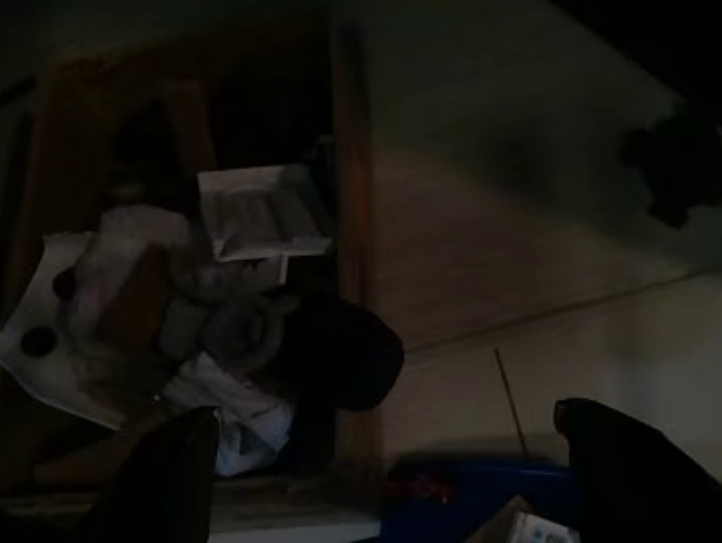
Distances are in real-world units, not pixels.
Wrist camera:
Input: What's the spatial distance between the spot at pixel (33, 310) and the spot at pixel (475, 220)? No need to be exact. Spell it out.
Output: Forty centimetres
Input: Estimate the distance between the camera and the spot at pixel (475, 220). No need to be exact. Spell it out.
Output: Seventy-nine centimetres
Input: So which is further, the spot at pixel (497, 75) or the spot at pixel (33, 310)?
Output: The spot at pixel (497, 75)
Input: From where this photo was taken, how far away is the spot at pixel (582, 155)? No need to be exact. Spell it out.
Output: Seventy-nine centimetres
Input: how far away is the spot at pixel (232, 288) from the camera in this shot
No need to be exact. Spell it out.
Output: Sixty-two centimetres
